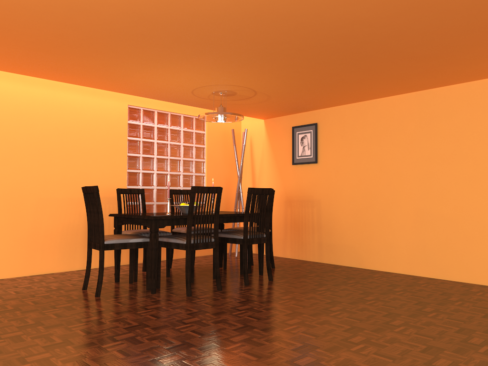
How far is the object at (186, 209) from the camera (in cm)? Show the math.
Edges: (172, 205), (201, 206)
Actual size: about 25.4 cm
Size in pixels = sqrt((201 - 172)^2 + (206 - 205)^2) = 29 px
Focal length: about 420 px
Distance = focal length * actual size / size in pixels = 420 * 25.4 / 29 = 367.9 cm
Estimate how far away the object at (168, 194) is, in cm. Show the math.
Edges: (168, 178), (168, 213)
Actual size: about 29.6 cm
Size in pixels = 213 - 178 = 35 px
Distance = focal length * actual size / size in pixels = 420 * 29.6 / 35 = 355.2 cm
